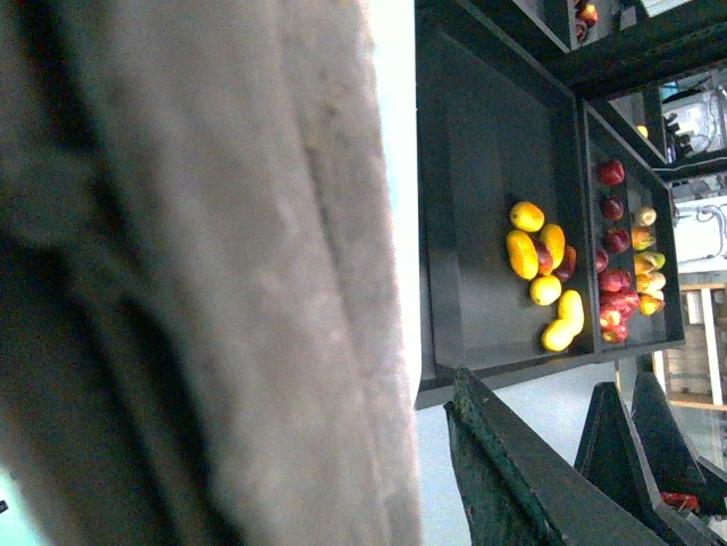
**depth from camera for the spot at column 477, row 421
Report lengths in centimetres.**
Estimated at 8.2 centimetres.

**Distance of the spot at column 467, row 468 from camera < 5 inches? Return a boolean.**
True

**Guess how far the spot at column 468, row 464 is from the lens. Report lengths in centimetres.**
Somewhere near 8.3 centimetres.

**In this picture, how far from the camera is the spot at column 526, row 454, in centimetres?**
Approximately 7.1 centimetres.

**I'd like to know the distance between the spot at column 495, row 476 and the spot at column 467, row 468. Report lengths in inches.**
That's roughly 0.4 inches.

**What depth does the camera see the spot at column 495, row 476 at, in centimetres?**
Somewhere near 7.4 centimetres.

